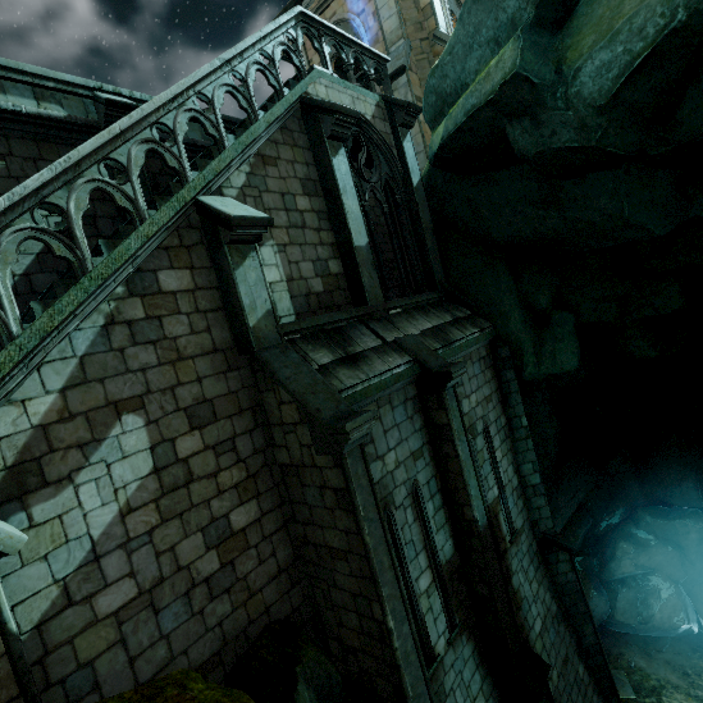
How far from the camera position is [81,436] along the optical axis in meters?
4.70

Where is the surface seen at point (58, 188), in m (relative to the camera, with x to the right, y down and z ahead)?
(-3.55, -1.96, 4.89)

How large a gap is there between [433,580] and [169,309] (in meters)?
6.70

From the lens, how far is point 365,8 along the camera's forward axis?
585 inches

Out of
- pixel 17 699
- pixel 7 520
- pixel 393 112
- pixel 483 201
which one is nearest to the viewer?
pixel 17 699

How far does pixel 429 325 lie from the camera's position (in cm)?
948

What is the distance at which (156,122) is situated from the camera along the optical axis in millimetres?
6037

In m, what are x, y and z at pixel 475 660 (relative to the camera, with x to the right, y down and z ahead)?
(2.52, 6.29, 8.29)

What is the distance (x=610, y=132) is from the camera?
6.42 meters

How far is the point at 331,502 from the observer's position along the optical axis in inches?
234

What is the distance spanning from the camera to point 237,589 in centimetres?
581

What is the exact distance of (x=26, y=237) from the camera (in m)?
4.58

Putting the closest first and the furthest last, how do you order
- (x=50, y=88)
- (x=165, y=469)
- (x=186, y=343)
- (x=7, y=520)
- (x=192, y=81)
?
1. (x=7, y=520)
2. (x=165, y=469)
3. (x=186, y=343)
4. (x=192, y=81)
5. (x=50, y=88)

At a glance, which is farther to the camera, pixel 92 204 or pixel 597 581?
pixel 597 581

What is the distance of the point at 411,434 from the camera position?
7.95m

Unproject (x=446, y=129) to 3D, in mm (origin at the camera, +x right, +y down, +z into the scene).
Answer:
(1955, -4582, 8683)

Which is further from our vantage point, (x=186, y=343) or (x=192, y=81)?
(x=192, y=81)

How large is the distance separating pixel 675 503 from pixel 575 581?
8.76 m

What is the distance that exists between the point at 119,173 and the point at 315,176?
3.82m

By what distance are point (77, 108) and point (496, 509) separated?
12.3 m

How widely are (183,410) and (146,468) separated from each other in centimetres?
89

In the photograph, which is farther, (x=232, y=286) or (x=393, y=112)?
(x=393, y=112)

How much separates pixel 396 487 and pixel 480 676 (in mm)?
4637
